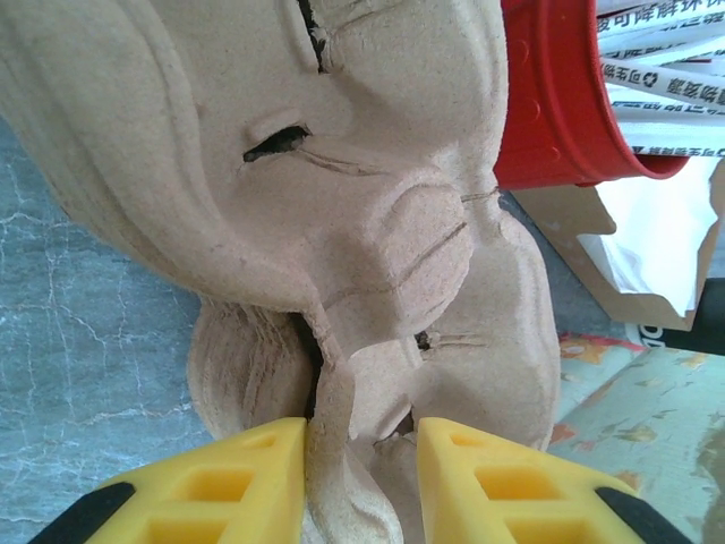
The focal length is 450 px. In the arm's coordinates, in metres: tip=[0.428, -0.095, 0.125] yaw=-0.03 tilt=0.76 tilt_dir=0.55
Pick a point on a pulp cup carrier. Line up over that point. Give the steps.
Pulp cup carrier: at (374, 227)
Going straight down, the gripper lands at: (195, 347)
Error right in the picture ≈ 0.001 m
Error up in the picture ≈ 0.044 m
Picture right, in the arm's axes = (cos(yaw), sin(yaw)) = (cos(-0.03), sin(-0.03)) = (1.000, -0.030)
Picture up, in the arm's axes = (-sin(yaw), cos(yaw)) = (0.030, 1.000)
Move = error right × picture right + error up × picture up = 0.001 × (1.000, -0.030) + 0.044 × (0.030, 1.000) = (0.002, 0.044) m
Goal = tip + move = (0.428, -0.095) + (0.002, 0.044) = (0.430, -0.051) m
Distance to move = √(0.002² + 0.044²) = 0.044 m
Lined up to begin with (within 0.02 m)? 0.044 ≥ 0.02, so no
